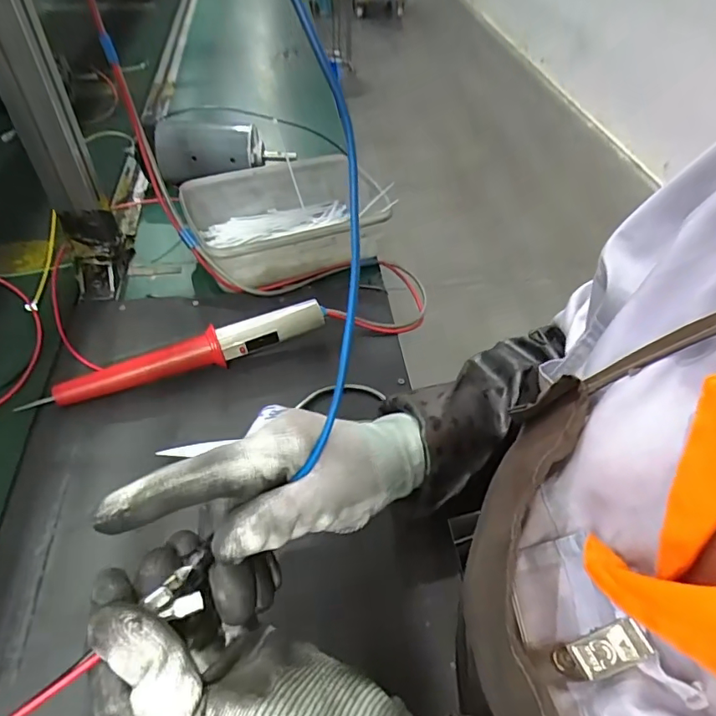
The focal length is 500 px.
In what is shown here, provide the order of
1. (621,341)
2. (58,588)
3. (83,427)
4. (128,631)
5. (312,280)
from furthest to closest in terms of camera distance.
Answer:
1. (312,280)
2. (83,427)
3. (58,588)
4. (621,341)
5. (128,631)

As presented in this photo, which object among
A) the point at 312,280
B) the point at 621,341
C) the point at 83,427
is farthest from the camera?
the point at 312,280

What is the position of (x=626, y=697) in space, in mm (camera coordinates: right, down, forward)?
(83, 104, 154)

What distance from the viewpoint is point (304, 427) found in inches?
9.80

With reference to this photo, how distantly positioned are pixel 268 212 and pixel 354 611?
1.629 feet

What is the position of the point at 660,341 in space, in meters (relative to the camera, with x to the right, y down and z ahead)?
(0.124, -0.007, 0.206)

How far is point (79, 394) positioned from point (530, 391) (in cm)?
38.2

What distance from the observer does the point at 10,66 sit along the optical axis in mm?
414

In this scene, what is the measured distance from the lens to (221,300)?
553 millimetres

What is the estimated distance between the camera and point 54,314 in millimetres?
519

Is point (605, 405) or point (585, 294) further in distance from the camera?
point (585, 294)

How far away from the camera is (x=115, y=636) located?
0.200m

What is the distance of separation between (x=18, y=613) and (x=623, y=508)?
1.263ft

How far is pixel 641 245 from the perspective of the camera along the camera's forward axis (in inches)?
9.83

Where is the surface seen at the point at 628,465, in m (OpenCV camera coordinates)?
(0.105, 0.042, 0.195)

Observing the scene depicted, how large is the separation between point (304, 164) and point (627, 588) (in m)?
0.607

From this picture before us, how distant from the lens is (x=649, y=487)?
189 millimetres

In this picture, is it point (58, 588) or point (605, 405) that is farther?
point (58, 588)

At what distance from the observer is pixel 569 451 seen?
20.9 centimetres

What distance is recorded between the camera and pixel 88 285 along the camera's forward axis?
55.1cm

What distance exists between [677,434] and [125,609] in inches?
9.01

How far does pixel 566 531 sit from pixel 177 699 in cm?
16.7

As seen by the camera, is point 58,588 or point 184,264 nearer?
point 58,588
